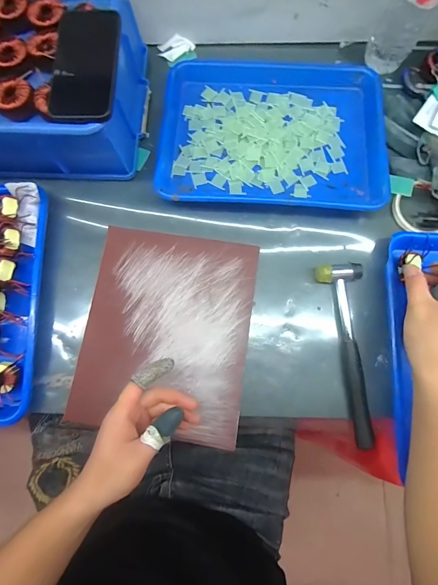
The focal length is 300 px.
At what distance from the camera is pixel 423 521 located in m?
0.331

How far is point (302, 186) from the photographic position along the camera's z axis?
1.496ft

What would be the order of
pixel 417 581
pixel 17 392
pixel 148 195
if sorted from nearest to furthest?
pixel 417 581 < pixel 17 392 < pixel 148 195

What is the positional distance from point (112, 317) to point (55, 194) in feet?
0.686

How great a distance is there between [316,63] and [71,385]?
62.9cm

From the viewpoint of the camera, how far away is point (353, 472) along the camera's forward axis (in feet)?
3.057

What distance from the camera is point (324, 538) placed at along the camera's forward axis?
0.907 meters

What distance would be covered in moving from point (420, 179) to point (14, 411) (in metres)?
0.647

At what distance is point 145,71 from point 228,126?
172 mm

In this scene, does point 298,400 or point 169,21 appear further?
point 169,21

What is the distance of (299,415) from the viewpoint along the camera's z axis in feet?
1.365

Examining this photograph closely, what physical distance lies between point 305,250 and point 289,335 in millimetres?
128

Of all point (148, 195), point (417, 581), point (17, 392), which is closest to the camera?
point (417, 581)

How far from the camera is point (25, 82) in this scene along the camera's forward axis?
35.8 cm

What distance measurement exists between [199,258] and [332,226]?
203mm

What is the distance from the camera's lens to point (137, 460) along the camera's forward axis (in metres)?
0.305

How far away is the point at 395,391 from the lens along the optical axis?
0.395 m

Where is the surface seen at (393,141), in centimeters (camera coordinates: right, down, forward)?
(26.8, -23.4, 47.1)

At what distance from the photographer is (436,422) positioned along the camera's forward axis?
0.339m

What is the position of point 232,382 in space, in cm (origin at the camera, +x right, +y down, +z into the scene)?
(1.8, 12.2, 41.6)

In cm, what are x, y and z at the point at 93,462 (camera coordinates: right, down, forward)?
(-12.9, 17.3, 31.2)

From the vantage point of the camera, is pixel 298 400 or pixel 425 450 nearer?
pixel 425 450

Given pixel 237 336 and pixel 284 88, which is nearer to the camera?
pixel 237 336
